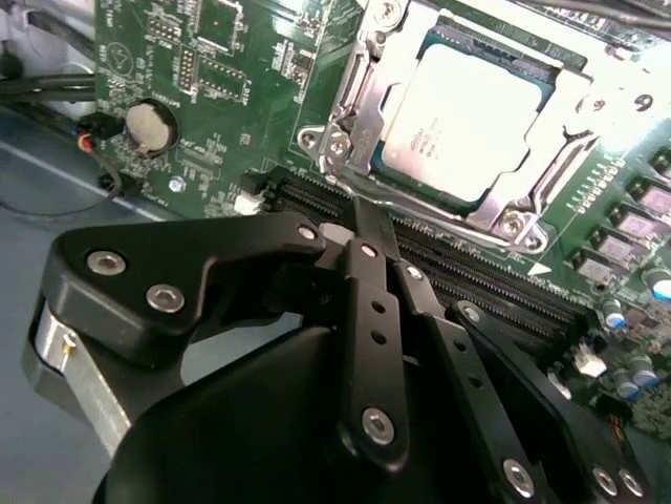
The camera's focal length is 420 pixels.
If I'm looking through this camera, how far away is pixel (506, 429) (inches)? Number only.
2.9

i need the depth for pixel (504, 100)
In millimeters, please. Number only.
128

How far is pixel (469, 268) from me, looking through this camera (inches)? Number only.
6.7

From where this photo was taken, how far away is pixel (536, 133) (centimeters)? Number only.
13.1

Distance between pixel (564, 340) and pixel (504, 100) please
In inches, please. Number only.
4.0

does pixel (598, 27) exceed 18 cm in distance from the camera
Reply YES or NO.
NO

